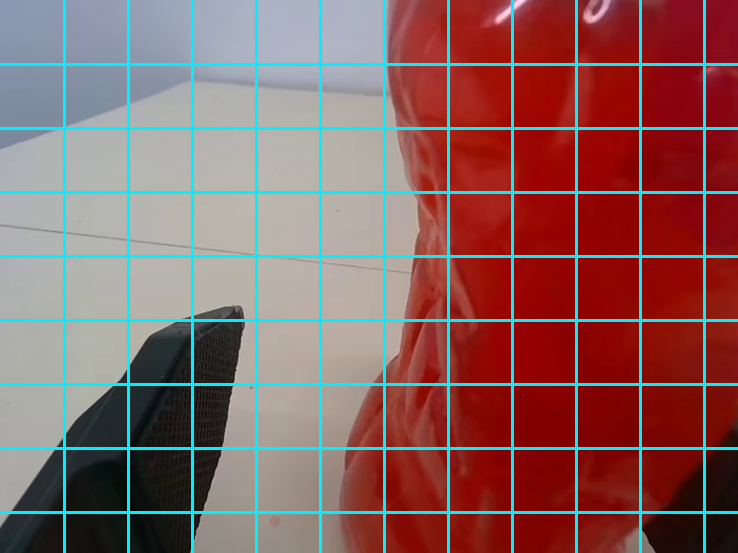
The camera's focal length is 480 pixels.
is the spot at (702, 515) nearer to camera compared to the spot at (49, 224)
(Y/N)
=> Y
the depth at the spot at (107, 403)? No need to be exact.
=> 6cm
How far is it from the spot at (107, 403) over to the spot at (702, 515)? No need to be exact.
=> 8cm
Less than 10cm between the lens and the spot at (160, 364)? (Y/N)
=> Y
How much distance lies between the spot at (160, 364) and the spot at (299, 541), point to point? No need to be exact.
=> 6cm
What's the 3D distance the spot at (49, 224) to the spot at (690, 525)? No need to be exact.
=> 28cm
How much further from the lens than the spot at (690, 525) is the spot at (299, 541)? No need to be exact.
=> 3cm
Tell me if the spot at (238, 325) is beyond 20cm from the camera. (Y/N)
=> N
